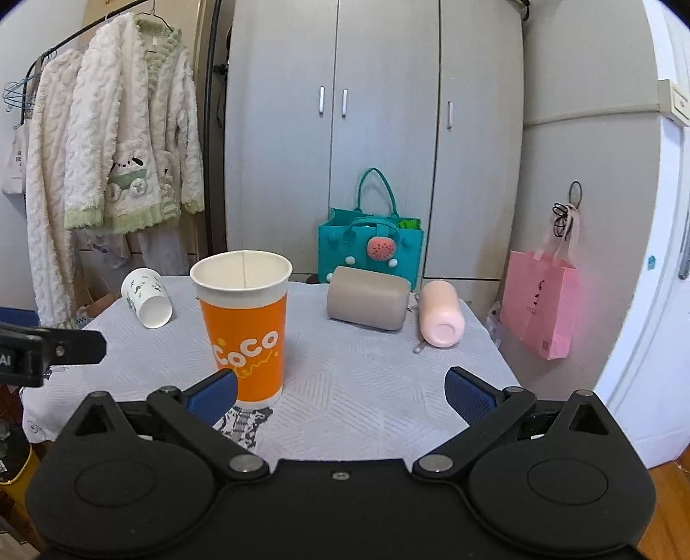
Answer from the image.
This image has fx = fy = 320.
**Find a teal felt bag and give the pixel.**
(371,246)

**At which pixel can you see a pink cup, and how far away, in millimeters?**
(441,312), 393 millimeters

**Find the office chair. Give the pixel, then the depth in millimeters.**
There isn't an office chair in this view.

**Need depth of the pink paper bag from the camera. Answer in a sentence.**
As far as I can tell, the pink paper bag is 796 millimeters from the camera.

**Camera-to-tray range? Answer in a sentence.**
I'd need a view that shows the tray, and this one doesn't.

